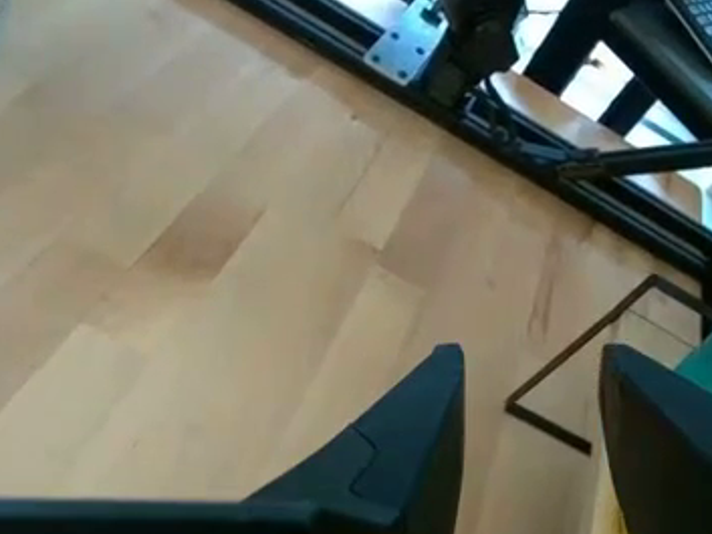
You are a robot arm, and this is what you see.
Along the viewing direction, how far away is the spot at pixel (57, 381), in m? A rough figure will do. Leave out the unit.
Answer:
0.41
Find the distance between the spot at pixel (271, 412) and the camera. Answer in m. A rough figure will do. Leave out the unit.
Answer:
0.43
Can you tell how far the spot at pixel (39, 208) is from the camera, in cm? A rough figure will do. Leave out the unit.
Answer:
47
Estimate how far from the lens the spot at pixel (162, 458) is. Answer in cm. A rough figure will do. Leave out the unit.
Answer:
40
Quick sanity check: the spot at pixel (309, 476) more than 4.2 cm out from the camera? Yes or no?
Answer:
Yes.
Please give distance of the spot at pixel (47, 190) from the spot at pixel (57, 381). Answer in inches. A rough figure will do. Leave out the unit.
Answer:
6
